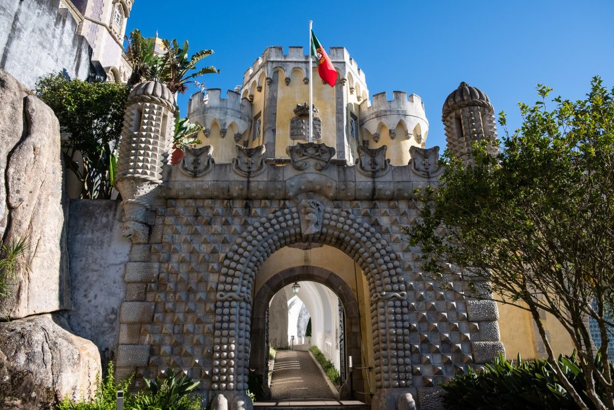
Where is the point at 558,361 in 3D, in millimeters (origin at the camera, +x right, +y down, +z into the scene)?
(4740, 2947, 8430)

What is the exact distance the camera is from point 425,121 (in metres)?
23.7

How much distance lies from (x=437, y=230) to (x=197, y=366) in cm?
626

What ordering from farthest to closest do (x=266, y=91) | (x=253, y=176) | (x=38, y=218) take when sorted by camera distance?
1. (x=266, y=91)
2. (x=253, y=176)
3. (x=38, y=218)

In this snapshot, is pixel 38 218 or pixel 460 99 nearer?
pixel 38 218

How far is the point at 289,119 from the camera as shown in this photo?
2156 centimetres

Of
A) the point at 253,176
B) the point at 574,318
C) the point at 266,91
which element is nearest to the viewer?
the point at 574,318

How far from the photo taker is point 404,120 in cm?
2283

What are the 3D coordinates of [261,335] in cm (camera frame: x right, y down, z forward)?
(-141, 404, 1391)

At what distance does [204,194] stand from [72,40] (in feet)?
27.3

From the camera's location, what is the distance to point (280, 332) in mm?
31109

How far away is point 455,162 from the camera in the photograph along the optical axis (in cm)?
729

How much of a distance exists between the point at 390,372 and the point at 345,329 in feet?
15.6

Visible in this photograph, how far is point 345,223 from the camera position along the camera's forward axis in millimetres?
10453

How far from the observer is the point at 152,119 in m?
10.9

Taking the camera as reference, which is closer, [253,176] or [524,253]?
[524,253]

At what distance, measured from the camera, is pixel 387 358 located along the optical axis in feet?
31.3

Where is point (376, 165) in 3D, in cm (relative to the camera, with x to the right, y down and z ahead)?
(169, -96, 1094)

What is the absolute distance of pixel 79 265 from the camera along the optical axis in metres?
9.91

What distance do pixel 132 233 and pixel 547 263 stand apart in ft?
27.0

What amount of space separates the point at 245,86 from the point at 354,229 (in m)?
16.4

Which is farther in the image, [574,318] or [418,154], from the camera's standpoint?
[418,154]

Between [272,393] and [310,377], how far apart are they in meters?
4.30
